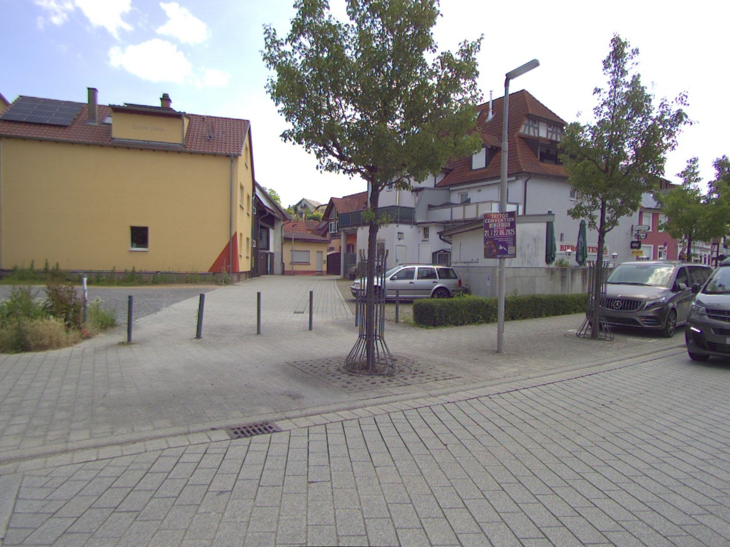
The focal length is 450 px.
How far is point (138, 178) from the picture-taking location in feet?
74.0

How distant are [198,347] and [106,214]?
1771 cm

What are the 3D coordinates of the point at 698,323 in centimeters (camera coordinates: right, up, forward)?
(621, -90, 872)

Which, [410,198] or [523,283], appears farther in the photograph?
[410,198]

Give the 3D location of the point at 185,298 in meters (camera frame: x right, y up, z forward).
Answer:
(-6.22, -0.82, 15.17)

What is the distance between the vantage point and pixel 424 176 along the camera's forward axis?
689 centimetres

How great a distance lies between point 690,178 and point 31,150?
2768 centimetres

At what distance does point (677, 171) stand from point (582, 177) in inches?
289

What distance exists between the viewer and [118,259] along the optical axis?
73.3 ft

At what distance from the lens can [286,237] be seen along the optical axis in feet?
142

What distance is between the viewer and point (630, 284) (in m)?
12.2

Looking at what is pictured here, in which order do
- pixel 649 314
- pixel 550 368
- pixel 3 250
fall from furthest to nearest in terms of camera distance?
pixel 3 250 → pixel 649 314 → pixel 550 368

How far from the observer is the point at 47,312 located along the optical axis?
8.32 meters

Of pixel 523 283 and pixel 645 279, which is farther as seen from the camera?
pixel 523 283

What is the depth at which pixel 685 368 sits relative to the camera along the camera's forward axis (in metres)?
7.87

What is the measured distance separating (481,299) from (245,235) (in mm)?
21443

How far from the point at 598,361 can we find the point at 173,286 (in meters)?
16.3

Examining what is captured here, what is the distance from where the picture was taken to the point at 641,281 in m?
12.5

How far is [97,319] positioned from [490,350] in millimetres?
8455

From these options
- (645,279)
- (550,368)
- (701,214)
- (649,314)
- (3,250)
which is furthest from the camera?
(3,250)

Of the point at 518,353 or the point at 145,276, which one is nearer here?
the point at 518,353

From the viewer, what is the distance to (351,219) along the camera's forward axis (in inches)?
1368

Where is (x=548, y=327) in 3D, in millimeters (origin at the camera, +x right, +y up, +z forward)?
(4838, -1393, 12166)
